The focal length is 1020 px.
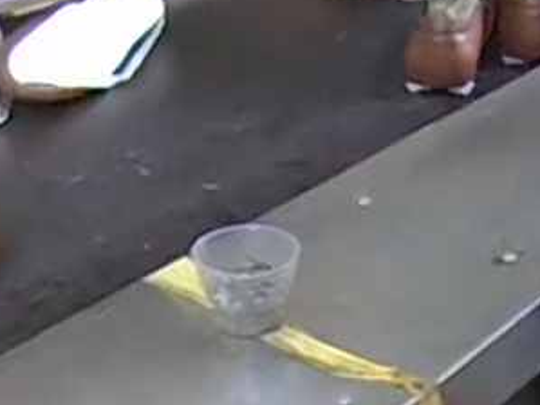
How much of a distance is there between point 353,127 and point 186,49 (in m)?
0.33

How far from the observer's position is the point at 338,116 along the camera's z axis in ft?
3.42

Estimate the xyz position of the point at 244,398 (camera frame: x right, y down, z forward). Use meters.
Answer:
(-0.014, 0.111, 0.581)

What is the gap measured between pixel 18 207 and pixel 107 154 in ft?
0.41

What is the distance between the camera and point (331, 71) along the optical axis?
3.914ft

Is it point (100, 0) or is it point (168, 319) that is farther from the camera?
point (100, 0)

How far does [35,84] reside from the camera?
3.559 feet

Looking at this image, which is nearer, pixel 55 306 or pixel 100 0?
pixel 55 306

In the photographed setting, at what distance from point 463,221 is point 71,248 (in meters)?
0.31

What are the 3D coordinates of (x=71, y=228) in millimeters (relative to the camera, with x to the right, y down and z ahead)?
(-162, 21, 850)

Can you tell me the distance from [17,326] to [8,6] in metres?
0.76

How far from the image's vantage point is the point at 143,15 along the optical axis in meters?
1.21

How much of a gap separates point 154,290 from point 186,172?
0.26m

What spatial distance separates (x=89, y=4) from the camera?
114.8cm

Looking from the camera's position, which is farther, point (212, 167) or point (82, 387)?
point (212, 167)

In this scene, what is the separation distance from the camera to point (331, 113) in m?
1.06

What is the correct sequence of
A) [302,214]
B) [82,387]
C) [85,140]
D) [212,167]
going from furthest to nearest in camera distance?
[85,140] → [212,167] → [302,214] → [82,387]

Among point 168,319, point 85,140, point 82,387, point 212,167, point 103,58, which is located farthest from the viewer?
point 103,58

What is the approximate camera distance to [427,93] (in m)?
1.06

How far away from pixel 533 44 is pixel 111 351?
2.295 ft

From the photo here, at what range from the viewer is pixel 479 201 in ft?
2.43

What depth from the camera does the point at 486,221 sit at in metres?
0.71

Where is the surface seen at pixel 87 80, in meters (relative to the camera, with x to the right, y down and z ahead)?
(-0.199, -0.134, 1.133)
